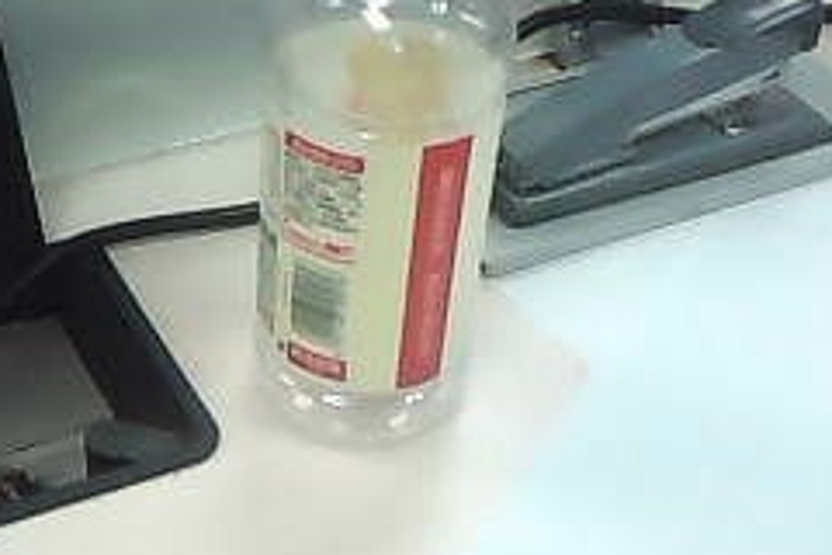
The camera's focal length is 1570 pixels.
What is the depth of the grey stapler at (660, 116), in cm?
53.8
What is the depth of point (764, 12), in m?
0.53
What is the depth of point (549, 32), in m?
0.59
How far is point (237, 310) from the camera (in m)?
0.51
